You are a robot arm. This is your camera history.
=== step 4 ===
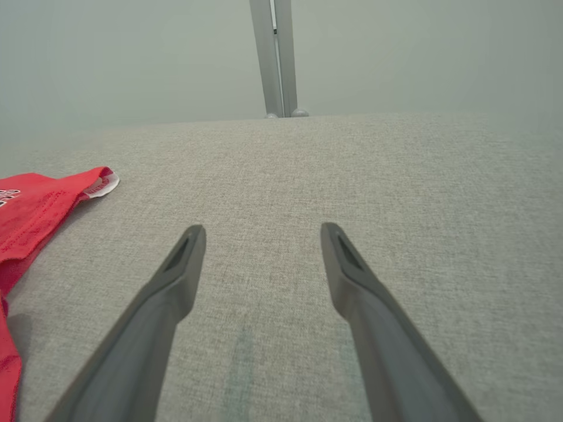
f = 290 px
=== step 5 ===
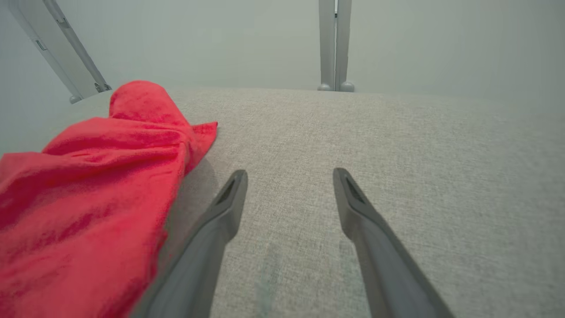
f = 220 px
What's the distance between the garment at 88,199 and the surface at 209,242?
approximately 12.2cm

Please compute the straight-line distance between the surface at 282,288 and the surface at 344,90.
approximately 59.4cm

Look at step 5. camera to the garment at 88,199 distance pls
approximately 13.8cm

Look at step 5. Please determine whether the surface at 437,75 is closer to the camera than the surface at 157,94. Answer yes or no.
no

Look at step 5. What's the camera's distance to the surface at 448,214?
approximately 14.6cm

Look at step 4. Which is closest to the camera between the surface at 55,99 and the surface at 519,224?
the surface at 519,224

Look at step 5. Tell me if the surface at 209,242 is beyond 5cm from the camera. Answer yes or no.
yes

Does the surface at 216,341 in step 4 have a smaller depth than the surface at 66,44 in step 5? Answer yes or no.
yes

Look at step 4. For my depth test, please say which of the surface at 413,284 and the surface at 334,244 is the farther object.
the surface at 413,284

